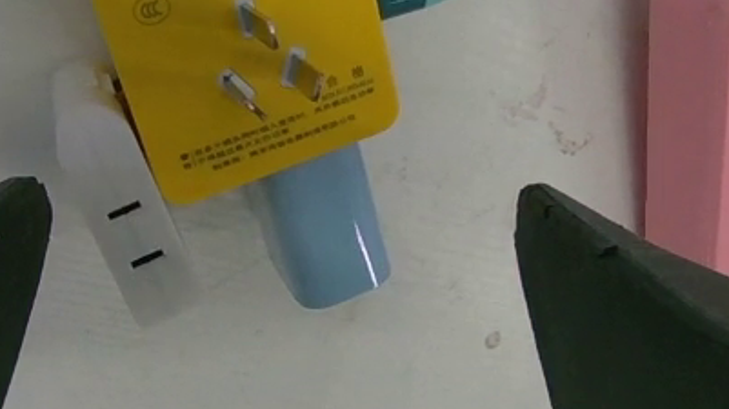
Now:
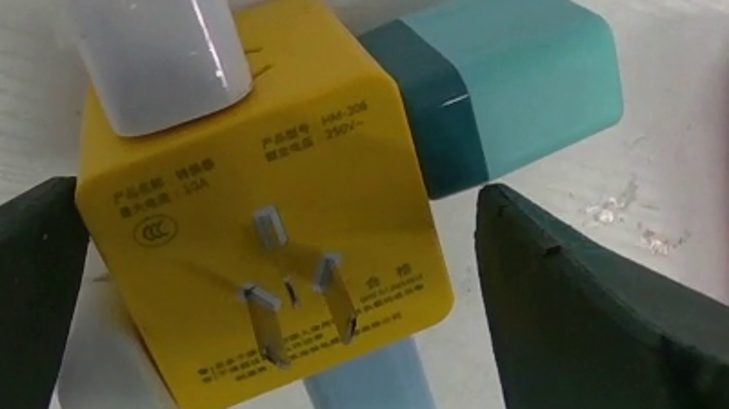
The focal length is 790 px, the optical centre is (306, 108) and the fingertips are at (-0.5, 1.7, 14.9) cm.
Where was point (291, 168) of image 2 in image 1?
out of view
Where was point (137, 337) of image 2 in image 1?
[127, 114]
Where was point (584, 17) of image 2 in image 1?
out of view
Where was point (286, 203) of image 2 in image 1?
out of view
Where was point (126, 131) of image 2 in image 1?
out of view
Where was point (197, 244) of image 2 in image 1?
[185, 26]
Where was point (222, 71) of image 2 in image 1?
out of view
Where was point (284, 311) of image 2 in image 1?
[256, 102]
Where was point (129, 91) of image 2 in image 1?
out of view
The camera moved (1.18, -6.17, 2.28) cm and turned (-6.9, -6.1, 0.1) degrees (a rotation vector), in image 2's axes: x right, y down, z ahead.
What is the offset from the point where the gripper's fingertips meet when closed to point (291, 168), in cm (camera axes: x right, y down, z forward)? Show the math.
Match in image 1: out of view, so can't triangulate
Estimated depth: about 14.0 cm
Right of the camera = (x - centre x) * depth / focal length = (291 - 306) * 14.0 / 790 = -0.3 cm
Down from the camera = (y - centre y) * depth / focal length = (168 - 108) * 14.0 / 790 = 1.1 cm
Offset = (right, down, depth) - fingertips = (-0.3, 1.1, 14.0) - (-0.5, 1.7, 14.9) = (0.2, -0.6, -0.9) cm
Between the fingers? maybe
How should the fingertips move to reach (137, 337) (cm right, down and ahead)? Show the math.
Match in image 1: (127, 114)
Lens distortion: small
Corrected for the turn = (127, 114) rotated by (6.9, 6.1, -0.1) degrees = (213, 19)
Parallax in y = 19 - 337 = -318 px
Pixels from centre = 19 - 108 = -89 px
Depth = (focal length * move down - pixels from centre * move ahead) / parallax = (790 * (-6.17) - (-89) * 2.28) / (-318) = (-4874.3 - (-202.92)) / (-318) = -4671.38 / (-318) = 14.7 cm
Right of the camera = (x - centre x) * depth / focal length = (137 - 306) * 14.7 / 790 = -3.1 cm
Down from the camera = (y - centre y) * depth / focal length = (337 - 108) * 14.7 / 790 = 4.3 cm
Offset = (right, down, depth) - fingertips = (-3.1, 4.3, 14.7) - (-0.5, 1.7, 14.9) = (-2.6, 2.6, -0.2) cm
Between the fingers? maybe
